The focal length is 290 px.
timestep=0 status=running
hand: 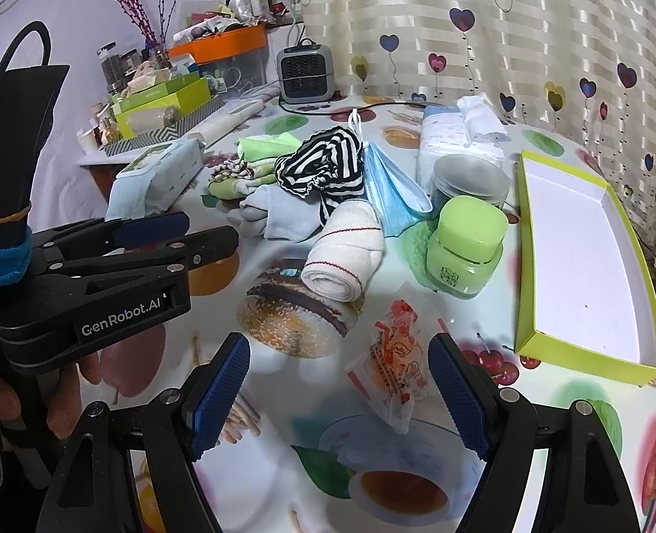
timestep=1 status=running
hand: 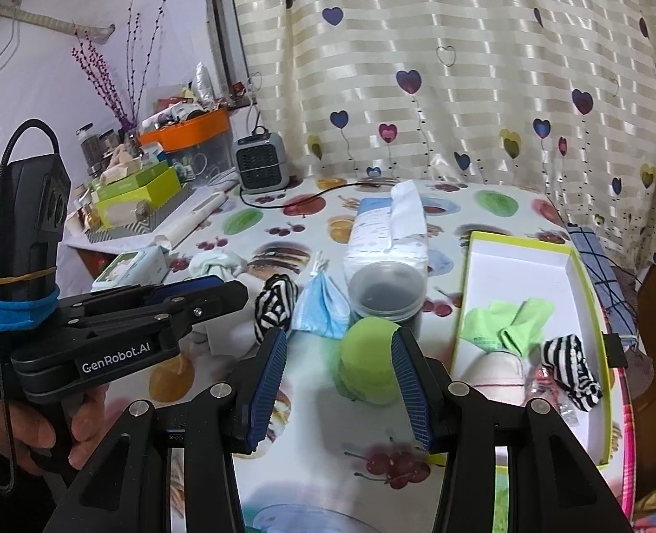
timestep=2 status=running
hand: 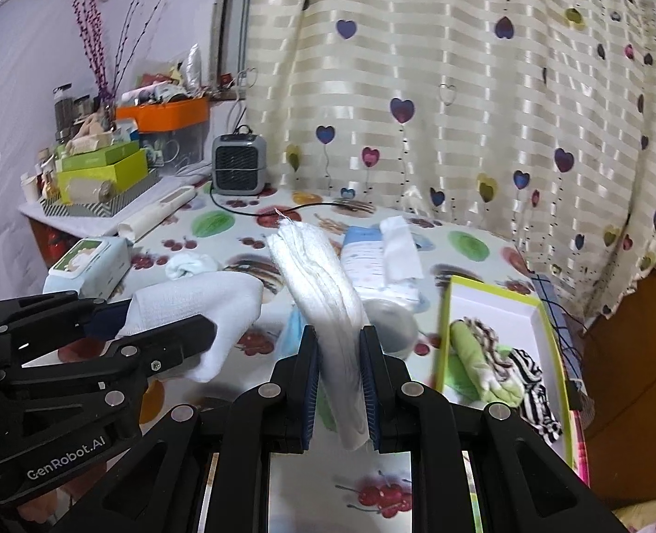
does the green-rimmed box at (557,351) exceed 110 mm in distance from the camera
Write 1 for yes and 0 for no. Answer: 1
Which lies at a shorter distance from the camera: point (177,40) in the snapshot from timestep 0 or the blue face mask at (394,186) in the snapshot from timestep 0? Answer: blue face mask at (394,186) in the snapshot from timestep 0
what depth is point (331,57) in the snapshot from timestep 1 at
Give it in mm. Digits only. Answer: 547
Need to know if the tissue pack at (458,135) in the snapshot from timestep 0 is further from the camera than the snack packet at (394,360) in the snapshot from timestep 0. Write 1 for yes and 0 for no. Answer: 1
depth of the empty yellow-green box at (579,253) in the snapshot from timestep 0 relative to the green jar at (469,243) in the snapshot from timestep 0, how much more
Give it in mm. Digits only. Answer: 44
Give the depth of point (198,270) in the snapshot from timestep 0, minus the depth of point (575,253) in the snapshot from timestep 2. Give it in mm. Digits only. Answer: -362
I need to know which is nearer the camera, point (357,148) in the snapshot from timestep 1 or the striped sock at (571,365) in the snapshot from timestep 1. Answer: striped sock at (571,365) in the snapshot from timestep 1
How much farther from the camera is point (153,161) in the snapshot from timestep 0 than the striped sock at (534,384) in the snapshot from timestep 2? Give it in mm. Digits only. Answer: 81
